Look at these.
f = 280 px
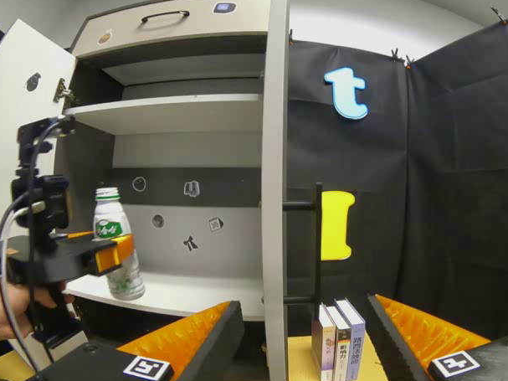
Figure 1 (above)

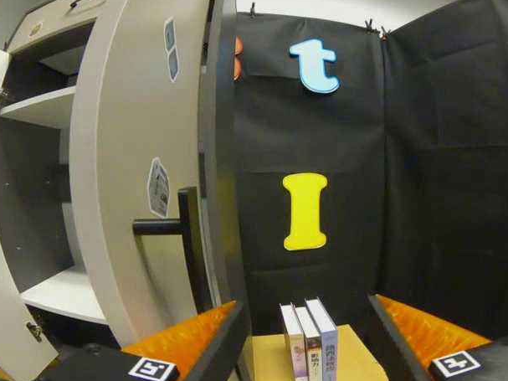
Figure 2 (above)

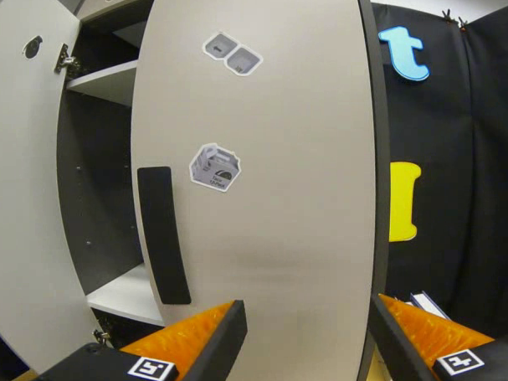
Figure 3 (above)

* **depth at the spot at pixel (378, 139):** 27.0cm.
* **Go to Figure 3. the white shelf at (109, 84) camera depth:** 39.9cm.
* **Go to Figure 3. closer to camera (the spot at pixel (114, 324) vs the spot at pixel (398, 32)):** The spot at pixel (114, 324).
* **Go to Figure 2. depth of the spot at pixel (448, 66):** 63.7cm.
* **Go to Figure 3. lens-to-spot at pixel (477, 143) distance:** 74.7cm.
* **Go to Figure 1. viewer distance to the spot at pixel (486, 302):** 56.8cm.
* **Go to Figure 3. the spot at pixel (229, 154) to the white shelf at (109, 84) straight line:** 31.8cm.
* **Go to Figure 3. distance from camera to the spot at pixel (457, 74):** 74.5cm.
